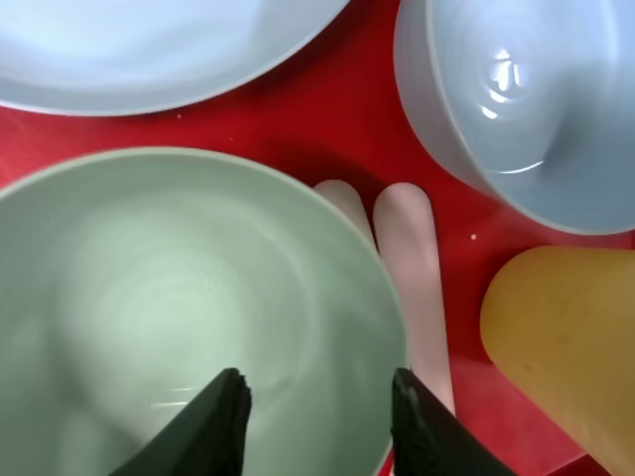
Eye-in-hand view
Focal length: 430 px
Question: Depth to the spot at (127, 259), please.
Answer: 13.0 centimetres

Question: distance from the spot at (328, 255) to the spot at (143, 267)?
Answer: 5.9 centimetres

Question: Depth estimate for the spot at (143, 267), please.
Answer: 13.4 centimetres

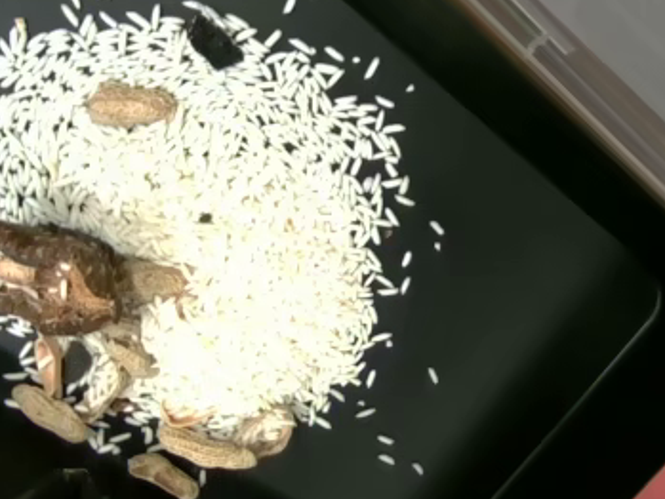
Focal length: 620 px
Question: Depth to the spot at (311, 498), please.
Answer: 22.4 centimetres

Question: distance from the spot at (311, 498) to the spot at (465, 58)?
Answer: 16.0 centimetres

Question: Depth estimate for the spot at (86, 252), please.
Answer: 17.7 centimetres

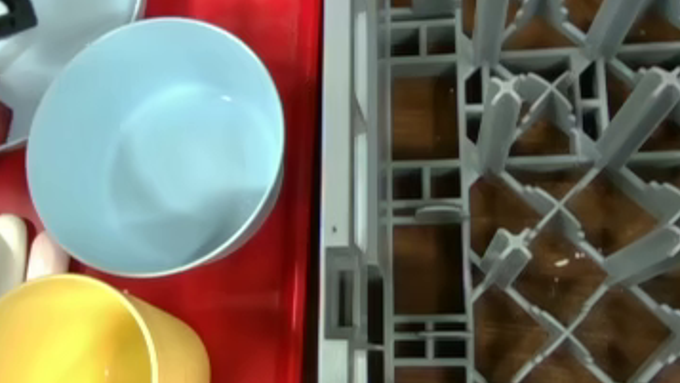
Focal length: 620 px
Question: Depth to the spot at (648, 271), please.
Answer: 22.3 centimetres

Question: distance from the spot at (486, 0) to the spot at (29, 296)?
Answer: 20.9 centimetres

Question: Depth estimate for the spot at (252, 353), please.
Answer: 29.0 centimetres

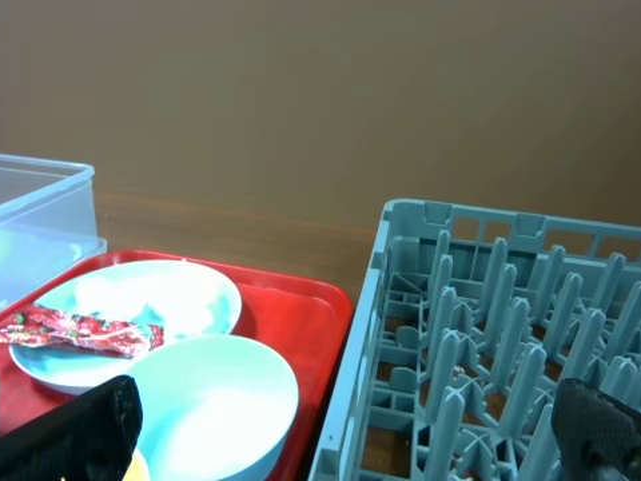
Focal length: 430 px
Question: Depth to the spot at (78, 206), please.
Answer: 48.3 centimetres

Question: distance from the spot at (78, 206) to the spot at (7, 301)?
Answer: 11.5 centimetres

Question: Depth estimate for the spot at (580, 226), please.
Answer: 42.4 centimetres

